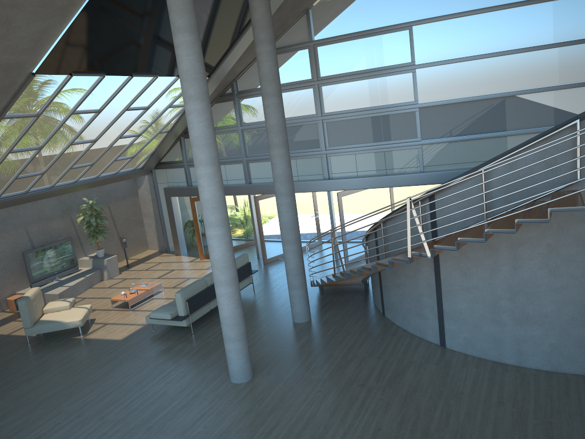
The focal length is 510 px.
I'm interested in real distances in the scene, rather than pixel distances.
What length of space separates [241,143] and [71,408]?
8.49 meters

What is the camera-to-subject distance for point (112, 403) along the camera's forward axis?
7930 millimetres

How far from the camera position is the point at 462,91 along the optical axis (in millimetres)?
11670

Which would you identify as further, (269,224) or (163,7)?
(269,224)

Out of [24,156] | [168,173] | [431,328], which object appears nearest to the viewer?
[431,328]

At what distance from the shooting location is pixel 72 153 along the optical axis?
12149mm

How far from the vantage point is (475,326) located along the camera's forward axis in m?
7.76

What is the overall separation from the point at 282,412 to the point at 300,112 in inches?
328

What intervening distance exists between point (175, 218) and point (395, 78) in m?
8.32

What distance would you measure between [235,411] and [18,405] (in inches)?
149

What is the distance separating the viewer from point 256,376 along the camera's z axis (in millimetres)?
8175

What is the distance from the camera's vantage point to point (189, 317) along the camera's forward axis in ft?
33.0

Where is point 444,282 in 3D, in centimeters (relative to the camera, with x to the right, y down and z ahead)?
(240, 99, 800)

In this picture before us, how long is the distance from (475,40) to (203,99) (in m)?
7.15

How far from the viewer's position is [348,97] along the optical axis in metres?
12.7

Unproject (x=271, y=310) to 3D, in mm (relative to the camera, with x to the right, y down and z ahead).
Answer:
(-448, 1958, 10886)

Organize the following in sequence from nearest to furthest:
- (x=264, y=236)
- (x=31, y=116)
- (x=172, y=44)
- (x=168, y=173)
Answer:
(x=31, y=116)
(x=172, y=44)
(x=264, y=236)
(x=168, y=173)

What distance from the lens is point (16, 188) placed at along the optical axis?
12109mm

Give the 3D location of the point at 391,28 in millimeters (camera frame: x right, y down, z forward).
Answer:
(2303, -4465, 11837)

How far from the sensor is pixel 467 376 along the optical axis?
7356 mm

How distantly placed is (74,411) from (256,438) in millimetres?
3154

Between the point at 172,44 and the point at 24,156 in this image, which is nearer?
the point at 172,44

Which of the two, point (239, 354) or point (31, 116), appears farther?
point (31, 116)
